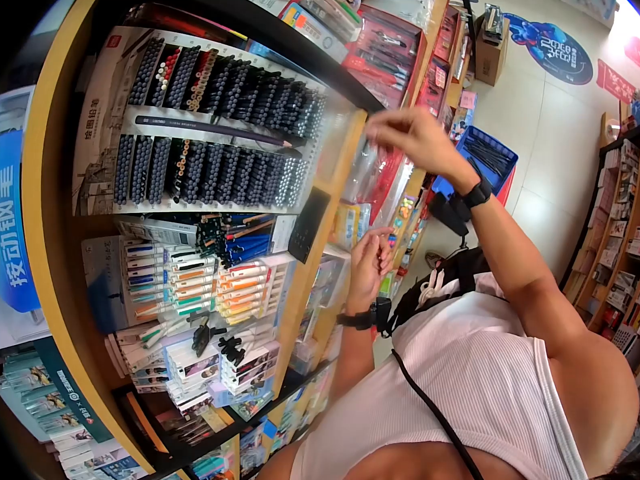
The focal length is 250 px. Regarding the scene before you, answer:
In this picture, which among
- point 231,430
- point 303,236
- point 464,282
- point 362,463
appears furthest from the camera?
point 231,430

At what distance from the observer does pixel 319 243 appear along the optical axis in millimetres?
521

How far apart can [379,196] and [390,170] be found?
0.252 ft

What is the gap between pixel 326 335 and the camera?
2.774 ft

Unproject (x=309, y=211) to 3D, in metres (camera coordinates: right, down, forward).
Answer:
(-0.022, -0.058, 0.510)

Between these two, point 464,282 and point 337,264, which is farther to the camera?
point 337,264

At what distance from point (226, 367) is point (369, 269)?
418 mm

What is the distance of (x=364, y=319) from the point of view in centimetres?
45.0

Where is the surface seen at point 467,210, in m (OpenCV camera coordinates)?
(0.194, -0.041, 0.287)

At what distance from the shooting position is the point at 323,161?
484 millimetres

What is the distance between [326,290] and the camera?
0.72 m

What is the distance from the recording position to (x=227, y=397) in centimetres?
54.3

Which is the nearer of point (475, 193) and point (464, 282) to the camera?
point (475, 193)

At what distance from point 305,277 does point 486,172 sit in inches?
31.27

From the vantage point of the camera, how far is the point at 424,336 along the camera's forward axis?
1.084 feet

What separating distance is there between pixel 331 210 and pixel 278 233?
11.9cm

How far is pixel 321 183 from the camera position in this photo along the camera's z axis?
49.6 centimetres

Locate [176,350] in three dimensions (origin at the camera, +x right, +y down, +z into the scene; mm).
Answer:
(-341, 246, 466)

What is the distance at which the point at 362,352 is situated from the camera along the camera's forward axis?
442 millimetres

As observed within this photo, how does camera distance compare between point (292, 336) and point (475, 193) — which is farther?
point (292, 336)

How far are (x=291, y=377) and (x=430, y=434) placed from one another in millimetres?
832

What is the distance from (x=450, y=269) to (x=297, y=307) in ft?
1.24

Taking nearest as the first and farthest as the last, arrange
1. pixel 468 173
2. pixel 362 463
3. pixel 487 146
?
pixel 362 463
pixel 468 173
pixel 487 146
